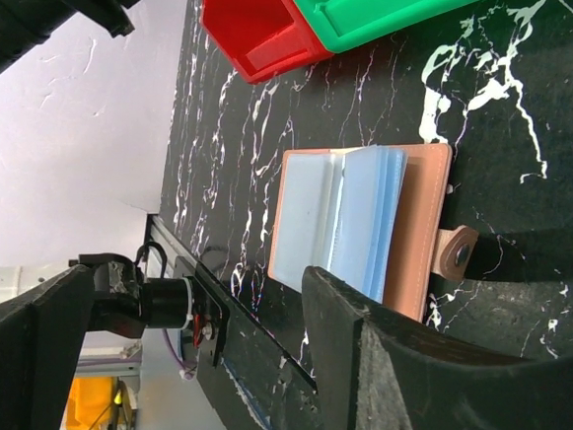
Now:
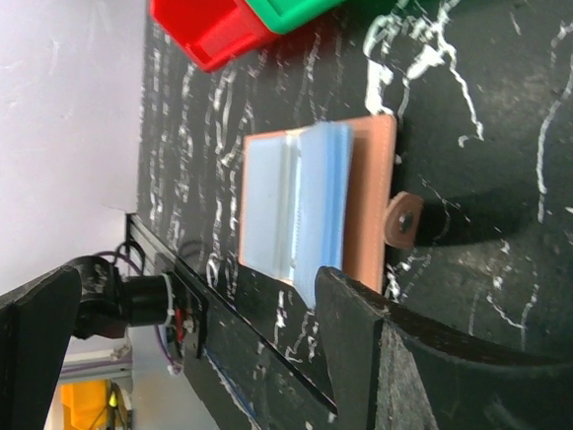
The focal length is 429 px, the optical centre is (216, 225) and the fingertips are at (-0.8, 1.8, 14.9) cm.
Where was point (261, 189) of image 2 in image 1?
[299, 205]
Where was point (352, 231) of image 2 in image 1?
[397, 257]
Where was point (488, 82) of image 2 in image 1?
[557, 121]
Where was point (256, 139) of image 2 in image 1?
[297, 154]
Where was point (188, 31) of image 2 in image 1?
[237, 42]
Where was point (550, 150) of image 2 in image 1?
out of view
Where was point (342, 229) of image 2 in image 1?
[388, 254]
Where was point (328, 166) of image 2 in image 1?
[378, 189]
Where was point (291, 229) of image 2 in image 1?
[328, 247]
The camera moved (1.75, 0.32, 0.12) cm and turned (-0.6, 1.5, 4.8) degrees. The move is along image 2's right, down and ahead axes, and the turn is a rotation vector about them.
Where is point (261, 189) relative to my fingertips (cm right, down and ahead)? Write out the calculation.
In image 1: (299, 205)
Lens distortion: small
Without the rotation = (299, 205) rotated by (0.6, -1.5, -4.8) degrees = (285, 194)
Shift in x = 285 - 261 = 24 px
Pixels from centre = 285 - 216 = 69 px
Depth = (focal length * move right - pixels from centre * move ahead) / shift = (429 * 1.75 - 69 * 0.12) / 24 = (750.75 - 8.28) / 24 = 742.47 / 24 = 30.9 cm
Right of the camera = (x - centre x) * depth / focal length = (261 - 216) * 30.9 / 429 = 3.2 cm
Down from the camera = (y - centre y) * depth / focal length = (189 - 225) * 30.9 / 429 = -2.6 cm
Offset = (right, down, depth) - fingertips = (3.2, -2.6, 30.9) - (-0.8, 1.8, 14.9) = (4.0, -4.4, 16.0) cm
If I closed now, would that point be between the fingertips? no
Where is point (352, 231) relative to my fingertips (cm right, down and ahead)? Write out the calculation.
In image 1: (397, 257)
Lens distortion: small
Without the rotation = (397, 257) rotated by (0.6, -1.5, -4.8) degrees = (386, 238)
Shift in x = 386 - 352 = 34 px
Pixels from centre = 386 - 216 = 170 px
Depth = (focal length * move right - pixels from centre * move ahead) / shift = (429 * 1.75 - 170 * 0.12) / 34 = (750.75 - 20.4) / 34 = 730.35 / 34 = 21.5 cm
Right of the camera = (x - centre x) * depth / focal length = (352 - 216) * 21.5 / 429 = 6.8 cm
Down from the camera = (y - centre y) * depth / focal length = (231 - 225) * 21.5 / 429 = 0.3 cm
Offset = (right, down, depth) - fingertips = (6.8, 0.3, 21.5) - (-0.8, 1.8, 14.9) = (7.6, -1.5, 6.6) cm
If I closed now, would that point be between the fingertips? no
